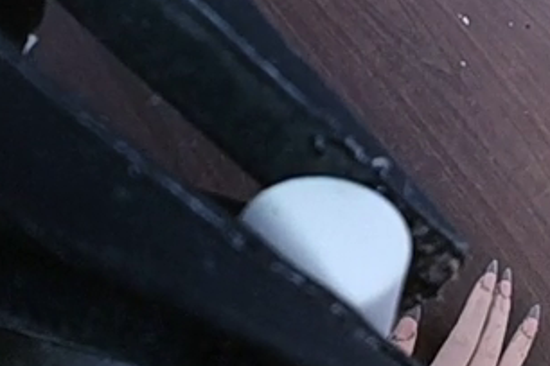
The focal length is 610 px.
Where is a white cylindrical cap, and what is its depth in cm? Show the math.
Location: (331, 225)
Edges: (279, 185), (404, 282)
Span in pixels = √((404 − 279)² + (282 − 185)²) = 158 px
True span ≈ 1.4 cm
Distance from the camera = focal length × true span ÷ span in pixels = 610 × 1.4 ÷ 158 = 5.4 cm
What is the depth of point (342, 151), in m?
0.054
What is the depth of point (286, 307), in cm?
4.2
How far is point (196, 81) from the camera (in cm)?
5.1
